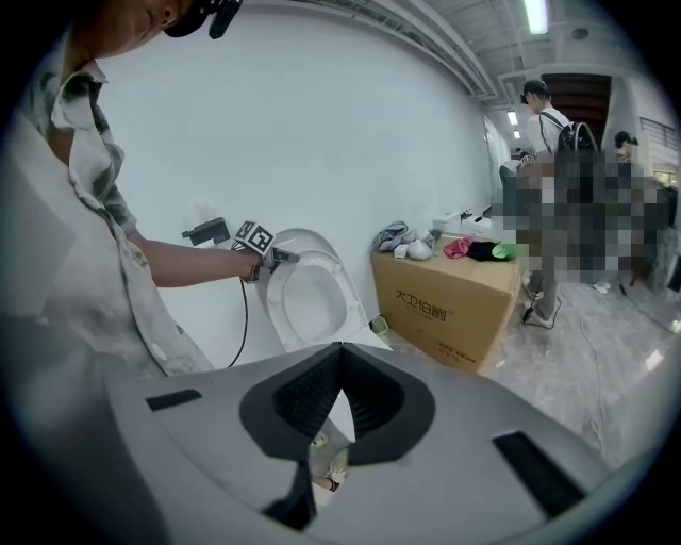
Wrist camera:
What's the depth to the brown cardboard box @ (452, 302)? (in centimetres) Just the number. 66.6
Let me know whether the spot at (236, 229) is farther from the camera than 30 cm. Yes
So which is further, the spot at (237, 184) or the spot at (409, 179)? spot at (409, 179)
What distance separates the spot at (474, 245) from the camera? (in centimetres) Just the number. 78.7
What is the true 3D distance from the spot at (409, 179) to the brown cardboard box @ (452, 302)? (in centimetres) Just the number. 100.6
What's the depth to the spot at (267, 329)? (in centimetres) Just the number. 83.7
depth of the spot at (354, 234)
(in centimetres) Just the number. 101.0
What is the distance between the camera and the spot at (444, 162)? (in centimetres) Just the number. 140.9
